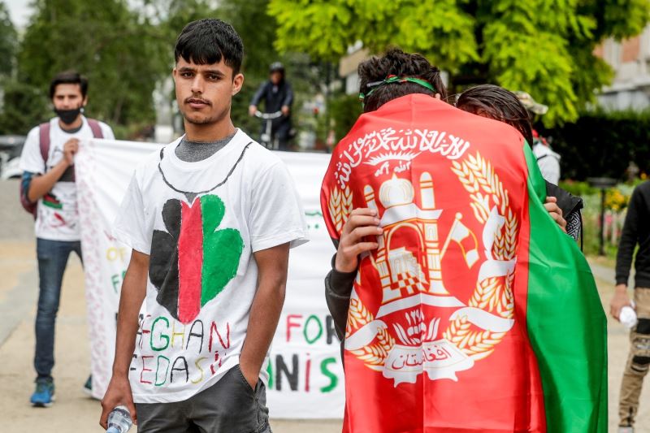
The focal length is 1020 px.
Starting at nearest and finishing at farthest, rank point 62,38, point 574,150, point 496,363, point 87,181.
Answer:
point 496,363, point 87,181, point 574,150, point 62,38

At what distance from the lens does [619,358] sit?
8047 mm

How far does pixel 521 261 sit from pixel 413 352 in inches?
14.9

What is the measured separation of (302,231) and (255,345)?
15.4 inches

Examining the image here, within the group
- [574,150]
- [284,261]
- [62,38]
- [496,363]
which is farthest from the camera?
[62,38]

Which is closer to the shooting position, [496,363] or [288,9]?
[496,363]

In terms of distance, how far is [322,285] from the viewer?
6125 millimetres

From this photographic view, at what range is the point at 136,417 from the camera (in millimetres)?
3199

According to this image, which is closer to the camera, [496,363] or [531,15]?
[496,363]

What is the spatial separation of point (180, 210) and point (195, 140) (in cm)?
24

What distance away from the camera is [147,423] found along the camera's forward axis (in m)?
3.14

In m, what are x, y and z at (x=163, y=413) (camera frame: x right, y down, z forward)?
(-0.49, 0.60, 3.11)

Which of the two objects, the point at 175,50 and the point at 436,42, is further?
the point at 436,42

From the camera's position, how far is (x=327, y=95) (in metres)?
34.4

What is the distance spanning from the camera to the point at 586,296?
273cm

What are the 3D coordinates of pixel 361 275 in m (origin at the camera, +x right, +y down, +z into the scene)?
(0.10, 0.16, 2.80)

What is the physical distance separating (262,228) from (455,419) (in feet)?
2.93

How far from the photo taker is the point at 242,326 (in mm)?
3127

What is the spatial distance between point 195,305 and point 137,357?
28 centimetres

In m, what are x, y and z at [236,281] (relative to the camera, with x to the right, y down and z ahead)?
(-0.27, 0.20, 3.13)

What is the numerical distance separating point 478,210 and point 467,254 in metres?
0.12

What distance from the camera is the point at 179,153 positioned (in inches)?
127

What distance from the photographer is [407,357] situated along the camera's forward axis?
2.73 m
